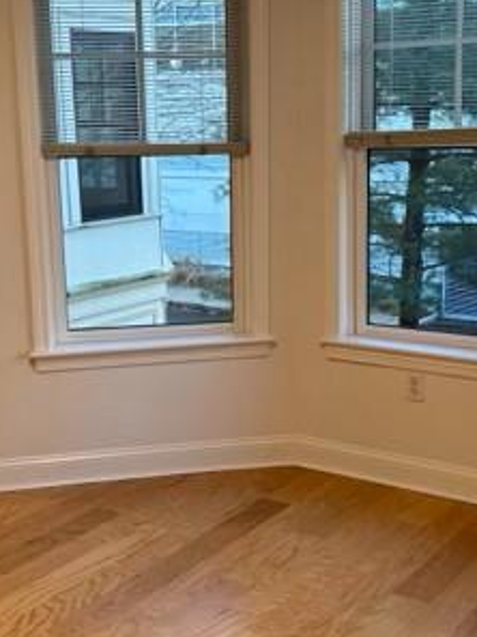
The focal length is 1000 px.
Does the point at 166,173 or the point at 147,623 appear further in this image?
the point at 166,173

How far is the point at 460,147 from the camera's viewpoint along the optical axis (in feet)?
11.8

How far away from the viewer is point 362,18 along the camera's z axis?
146 inches

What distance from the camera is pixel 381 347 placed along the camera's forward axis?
12.7 feet

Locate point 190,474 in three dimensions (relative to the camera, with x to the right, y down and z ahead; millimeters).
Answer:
(-197, 634, 4051)

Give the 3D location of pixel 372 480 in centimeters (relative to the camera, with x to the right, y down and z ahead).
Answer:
(53, 64, 397)

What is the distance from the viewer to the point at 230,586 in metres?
3.13

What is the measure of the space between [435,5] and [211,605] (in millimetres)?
2195

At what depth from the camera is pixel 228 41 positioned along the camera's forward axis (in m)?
3.82

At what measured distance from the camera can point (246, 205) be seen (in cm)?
395

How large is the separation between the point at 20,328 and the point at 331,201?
1.30 m

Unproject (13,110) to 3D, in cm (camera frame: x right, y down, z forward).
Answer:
(-83, -76, 369)

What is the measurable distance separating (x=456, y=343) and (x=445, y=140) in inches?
29.6

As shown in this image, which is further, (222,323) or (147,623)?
(222,323)

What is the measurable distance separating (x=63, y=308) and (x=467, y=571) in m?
1.81

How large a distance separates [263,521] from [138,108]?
162 cm

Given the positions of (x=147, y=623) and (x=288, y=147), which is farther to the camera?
(x=288, y=147)

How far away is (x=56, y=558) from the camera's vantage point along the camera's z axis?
334 cm

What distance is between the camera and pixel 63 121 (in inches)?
148

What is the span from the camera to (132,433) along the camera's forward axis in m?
4.03

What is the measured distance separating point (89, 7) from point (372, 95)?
1106mm
